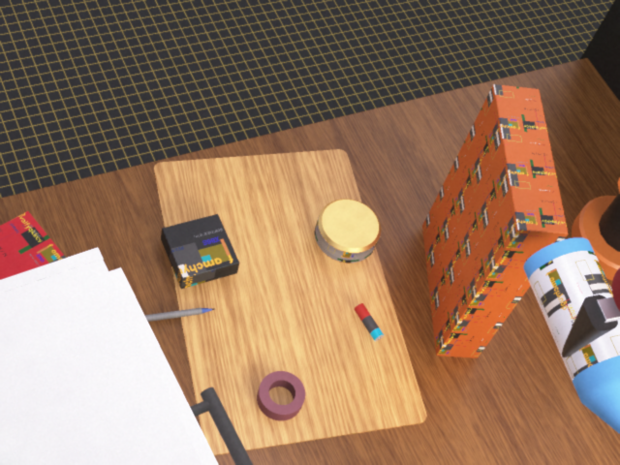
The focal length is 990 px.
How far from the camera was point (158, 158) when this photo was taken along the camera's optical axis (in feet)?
7.483

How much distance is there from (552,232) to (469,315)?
0.186 metres

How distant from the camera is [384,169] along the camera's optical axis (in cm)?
141.6

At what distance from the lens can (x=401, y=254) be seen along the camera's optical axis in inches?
52.78

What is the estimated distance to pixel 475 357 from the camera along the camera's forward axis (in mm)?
1272

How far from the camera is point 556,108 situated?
5.075 feet

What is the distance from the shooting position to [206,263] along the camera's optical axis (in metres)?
1.240

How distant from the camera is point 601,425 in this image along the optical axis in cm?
125.3

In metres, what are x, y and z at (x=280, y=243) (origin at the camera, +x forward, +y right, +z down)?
(1.311, -0.039, 0.015)

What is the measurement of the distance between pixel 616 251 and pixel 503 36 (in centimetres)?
147.1

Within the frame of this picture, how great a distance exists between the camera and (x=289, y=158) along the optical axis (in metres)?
1.391

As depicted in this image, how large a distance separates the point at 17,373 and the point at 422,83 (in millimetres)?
2051

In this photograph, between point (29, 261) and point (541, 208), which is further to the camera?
point (29, 261)

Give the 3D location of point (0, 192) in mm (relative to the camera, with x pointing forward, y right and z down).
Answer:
(2154, -672, -87)

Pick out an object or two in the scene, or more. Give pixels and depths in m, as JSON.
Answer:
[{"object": "pen", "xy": [176, 314], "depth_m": 1.217}, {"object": "battery", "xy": [368, 322], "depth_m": 1.254}, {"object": "box", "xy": [200, 251], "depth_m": 1.249}]

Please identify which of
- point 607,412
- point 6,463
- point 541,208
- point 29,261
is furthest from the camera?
point 29,261

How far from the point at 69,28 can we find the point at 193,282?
1403 mm

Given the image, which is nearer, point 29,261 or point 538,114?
point 538,114
